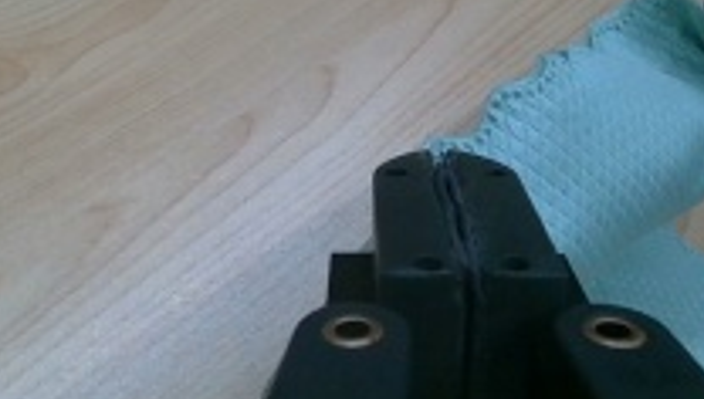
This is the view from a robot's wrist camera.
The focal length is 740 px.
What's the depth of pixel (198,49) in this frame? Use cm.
23.6 cm
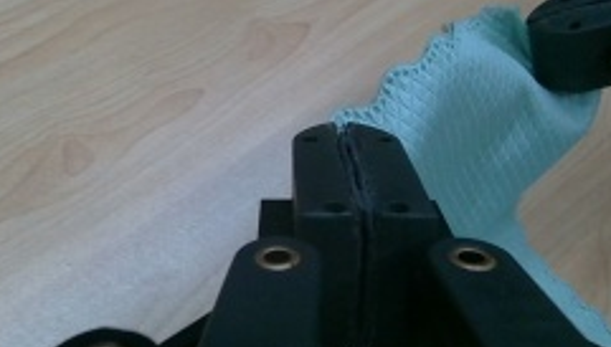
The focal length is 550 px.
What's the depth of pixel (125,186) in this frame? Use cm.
20.3 cm
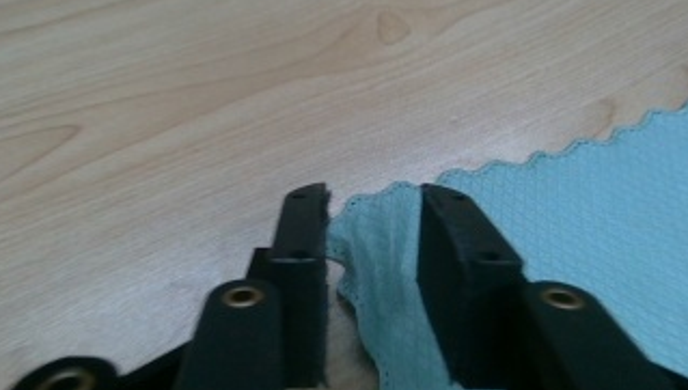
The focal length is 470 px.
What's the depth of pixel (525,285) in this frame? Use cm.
7.2 cm
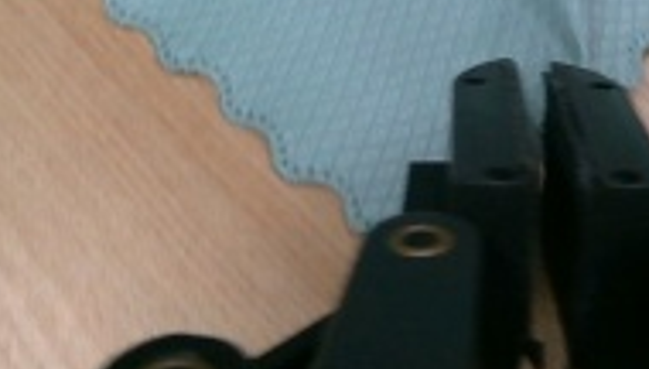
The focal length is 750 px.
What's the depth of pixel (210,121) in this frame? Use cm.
12.2 cm
